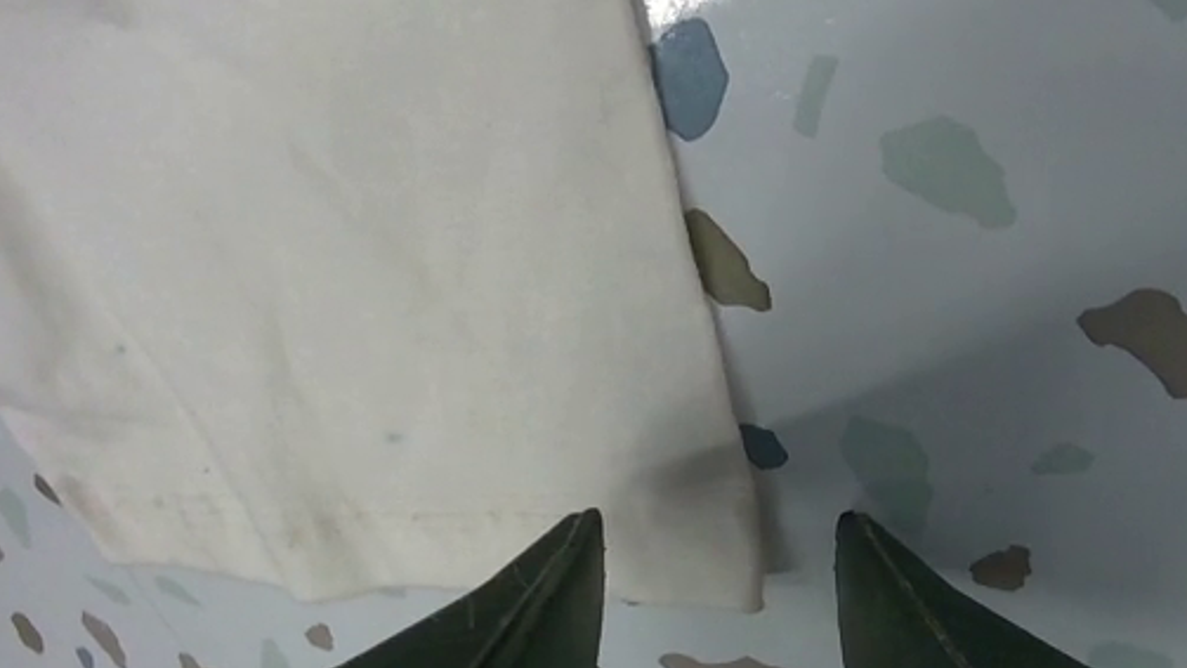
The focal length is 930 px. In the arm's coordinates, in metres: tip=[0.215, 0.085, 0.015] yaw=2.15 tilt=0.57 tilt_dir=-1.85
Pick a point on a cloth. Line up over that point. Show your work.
Cloth: at (326, 303)
Spot straight below the gripper: (739, 509)
Error right in the image: about -0.081 m
Error up in the image: about 0.028 m
Image right, in the arm's axes = (cos(yaw), sin(yaw)) = (cos(2.15), sin(2.15)) = (-0.547, 0.837)
Image up, in the arm's axes = (-sin(yaw), cos(yaw)) = (-0.837, -0.547)
Move = error right * image right + error up * image up = -0.081 * (-0.547, 0.837) + 0.028 * (-0.837, -0.547) = (0.021, -0.083) m
Goal = tip + move = (0.215, 0.085) + (0.021, -0.083) = (0.236, 0.002) m
Distance to move = sqrt(0.021^2 + (-0.083)^2) = 0.086 m
Already lined up (within 0.02 m)? 0.086 >= 0.02, so no
